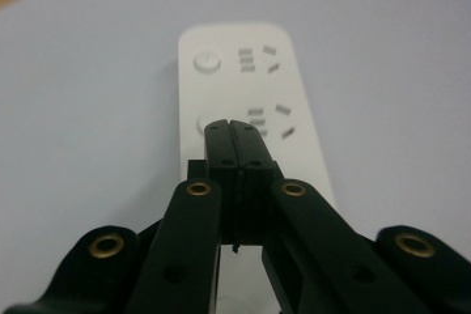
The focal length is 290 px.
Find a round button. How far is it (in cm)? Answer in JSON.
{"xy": [207, 59], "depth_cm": 16.4}
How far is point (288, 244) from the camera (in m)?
0.07
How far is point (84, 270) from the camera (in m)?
0.06
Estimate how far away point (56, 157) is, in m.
0.17
